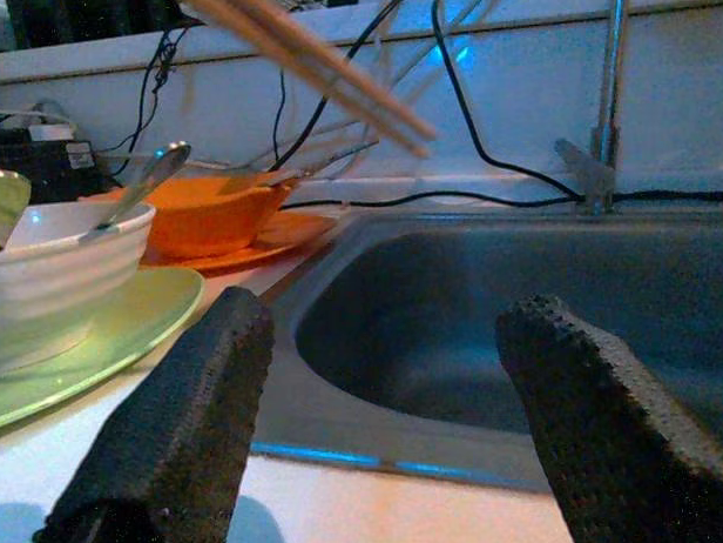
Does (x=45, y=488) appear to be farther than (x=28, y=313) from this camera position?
No

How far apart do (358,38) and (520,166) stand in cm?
23.7

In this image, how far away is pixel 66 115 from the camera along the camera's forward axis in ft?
2.301

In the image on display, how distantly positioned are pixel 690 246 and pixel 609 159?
113mm

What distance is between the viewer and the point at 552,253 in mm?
473

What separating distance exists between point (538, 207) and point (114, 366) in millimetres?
463

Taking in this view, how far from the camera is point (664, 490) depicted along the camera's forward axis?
0.058 meters

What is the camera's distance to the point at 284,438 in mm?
172

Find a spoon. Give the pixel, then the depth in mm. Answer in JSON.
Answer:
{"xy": [143, 185], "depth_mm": 209}

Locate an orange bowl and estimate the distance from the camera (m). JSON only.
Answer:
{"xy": [207, 209], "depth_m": 0.367}

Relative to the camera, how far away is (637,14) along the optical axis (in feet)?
1.504

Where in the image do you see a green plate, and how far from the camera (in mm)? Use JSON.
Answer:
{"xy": [126, 330], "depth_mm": 262}

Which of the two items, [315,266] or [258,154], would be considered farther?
[258,154]

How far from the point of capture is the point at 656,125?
1.635 feet

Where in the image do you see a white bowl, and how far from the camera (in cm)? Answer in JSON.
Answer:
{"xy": [54, 261], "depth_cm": 19.9}

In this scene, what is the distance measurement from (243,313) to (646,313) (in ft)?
1.580

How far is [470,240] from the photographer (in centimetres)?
49.0

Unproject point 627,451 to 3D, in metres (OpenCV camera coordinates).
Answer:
(0.037, 0.025, 0.064)

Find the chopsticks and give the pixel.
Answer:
[319,61]

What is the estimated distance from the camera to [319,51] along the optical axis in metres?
0.137

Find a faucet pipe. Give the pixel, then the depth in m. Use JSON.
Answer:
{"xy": [615, 96], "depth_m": 0.453}

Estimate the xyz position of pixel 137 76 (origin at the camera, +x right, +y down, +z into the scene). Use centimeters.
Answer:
(-30.8, -26.8, 63.5)

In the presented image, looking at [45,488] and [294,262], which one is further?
[294,262]
